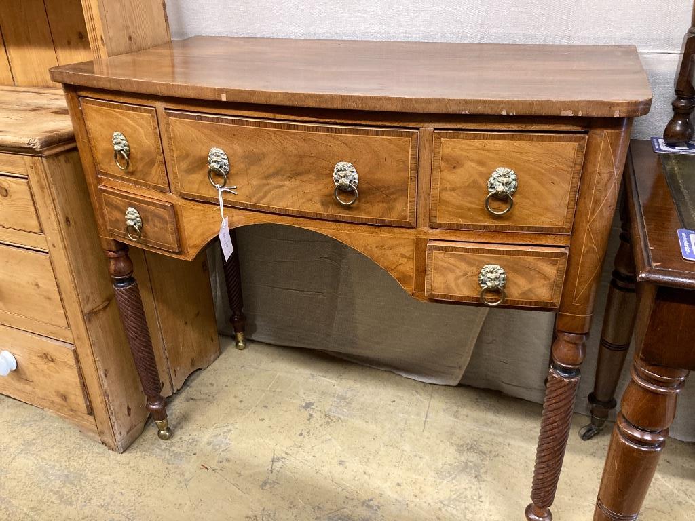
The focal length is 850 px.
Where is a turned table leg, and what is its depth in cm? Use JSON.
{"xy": [613, 336], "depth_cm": 162.4}
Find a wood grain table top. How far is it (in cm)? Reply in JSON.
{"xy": [380, 78], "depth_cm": 130.4}
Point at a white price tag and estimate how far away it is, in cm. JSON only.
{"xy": [226, 239], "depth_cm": 138.1}
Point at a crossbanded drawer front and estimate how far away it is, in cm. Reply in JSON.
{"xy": [298, 167], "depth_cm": 128.2}
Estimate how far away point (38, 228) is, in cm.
157.3
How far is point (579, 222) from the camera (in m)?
1.202
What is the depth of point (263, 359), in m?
2.070
